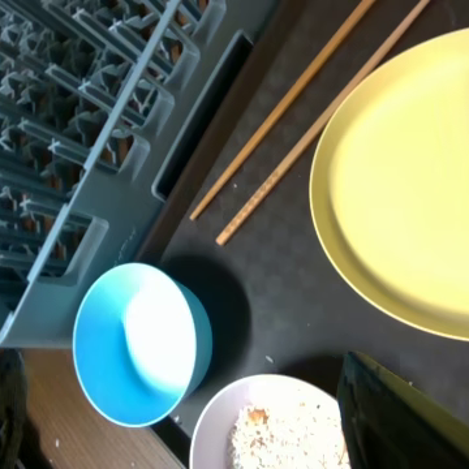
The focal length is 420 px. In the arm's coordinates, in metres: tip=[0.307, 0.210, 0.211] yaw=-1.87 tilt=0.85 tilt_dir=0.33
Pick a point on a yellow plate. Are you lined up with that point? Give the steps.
Yellow plate: at (455, 170)
Where the gripper would land, going straight down: (364, 350)
Gap right in the image ≈ 0.063 m
Gap up in the image ≈ 0.111 m
Image right, in the arm's axes = (cos(yaw), sin(yaw)) = (cos(-1.87), sin(-1.87)) = (-0.295, -0.956)
Image up, in the arm's axes = (-sin(yaw), cos(yaw)) = (0.956, -0.295)
Move = gap right * image right + gap up * image up = 0.063 * (-0.295, -0.956) + 0.111 * (0.956, -0.295) = (0.088, -0.093) m
Goal = tip + move = (0.307, 0.210) + (0.088, -0.093) = (0.395, 0.117) m
Distance to move = sqrt(0.088^2 + (-0.093)^2) = 0.128 m
Lined up (within 0.02 m)? 0.128 >= 0.02, so no
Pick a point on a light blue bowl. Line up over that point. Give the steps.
Light blue bowl: at (142, 327)
Where the gripper would land, going straight down: (364, 350)
Gap right in the image ≈ -0.177 m
Gap up in the image ≈ 0.013 m
Image right, in the arm's axes = (cos(yaw), sin(yaw)) = (cos(-1.87), sin(-1.87)) = (-0.295, -0.956)
Image up, in the arm's axes = (-sin(yaw), cos(yaw)) = (0.956, -0.295)
Move = gap right * image right + gap up * image up = -0.177 * (-0.295, -0.956) + 0.013 * (0.956, -0.295) = (0.065, 0.165) m
Goal = tip + move = (0.307, 0.210) + (0.065, 0.165) = (0.372, 0.375) m
Distance to move = sqrt(0.065^2 + 0.165^2) = 0.177 m
Already lined up (within 0.02 m)? 0.177 >= 0.02, so no
